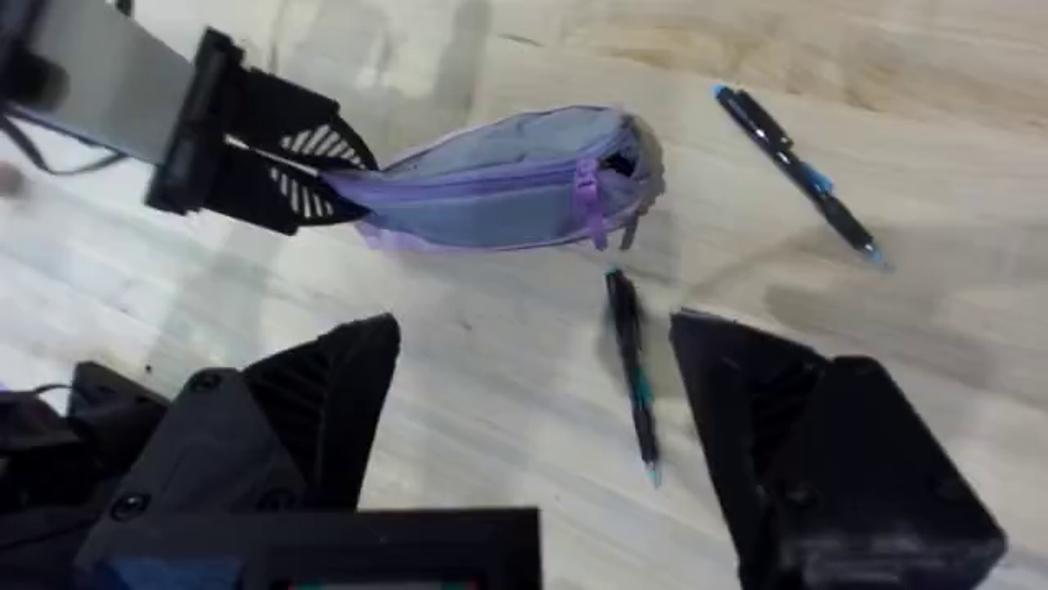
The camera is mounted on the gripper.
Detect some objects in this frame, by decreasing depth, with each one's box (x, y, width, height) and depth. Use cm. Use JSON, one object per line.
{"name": "black pen", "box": [606, 269, 56, 218], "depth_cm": 40.0}
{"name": "black pen", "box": [716, 87, 172, 180], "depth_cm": 37.0}

